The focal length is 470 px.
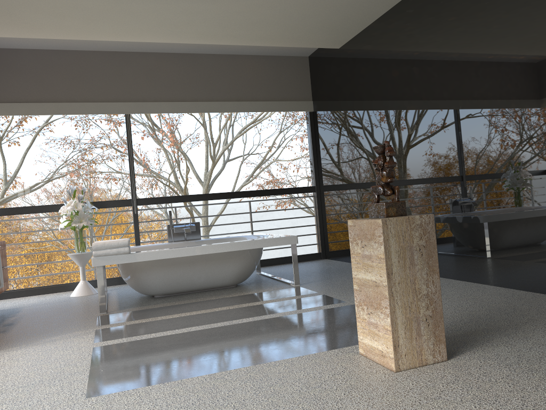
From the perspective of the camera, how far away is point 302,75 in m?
6.96

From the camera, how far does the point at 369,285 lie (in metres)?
2.30

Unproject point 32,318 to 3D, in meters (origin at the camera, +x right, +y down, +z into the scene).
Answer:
(-2.14, 1.06, 4.21)

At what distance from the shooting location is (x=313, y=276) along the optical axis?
533cm

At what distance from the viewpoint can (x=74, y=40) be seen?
564 cm

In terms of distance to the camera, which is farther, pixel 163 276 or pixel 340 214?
pixel 340 214

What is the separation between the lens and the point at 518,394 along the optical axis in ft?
5.92

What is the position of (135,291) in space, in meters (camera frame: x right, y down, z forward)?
(-1.55, 1.03, 5.33)

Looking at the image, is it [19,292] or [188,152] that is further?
[188,152]

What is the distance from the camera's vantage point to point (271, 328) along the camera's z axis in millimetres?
3137

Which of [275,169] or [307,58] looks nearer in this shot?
[307,58]

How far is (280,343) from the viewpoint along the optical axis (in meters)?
2.78

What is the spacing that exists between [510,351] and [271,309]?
1864 mm

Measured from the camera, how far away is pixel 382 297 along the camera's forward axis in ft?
7.19

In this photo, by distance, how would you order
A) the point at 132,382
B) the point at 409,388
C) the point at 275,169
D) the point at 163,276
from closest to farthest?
the point at 409,388, the point at 132,382, the point at 163,276, the point at 275,169

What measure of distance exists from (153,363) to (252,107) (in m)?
4.64

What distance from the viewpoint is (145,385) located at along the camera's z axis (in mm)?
2253

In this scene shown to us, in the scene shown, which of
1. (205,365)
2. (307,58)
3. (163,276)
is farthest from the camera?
(307,58)

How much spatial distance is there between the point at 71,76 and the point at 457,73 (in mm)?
4528

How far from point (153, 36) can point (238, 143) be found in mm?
3518

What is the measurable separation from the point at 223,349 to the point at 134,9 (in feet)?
11.0

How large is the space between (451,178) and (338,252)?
2.54 metres

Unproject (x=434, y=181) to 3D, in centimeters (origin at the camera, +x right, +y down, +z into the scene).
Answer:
(154, -18, 451)
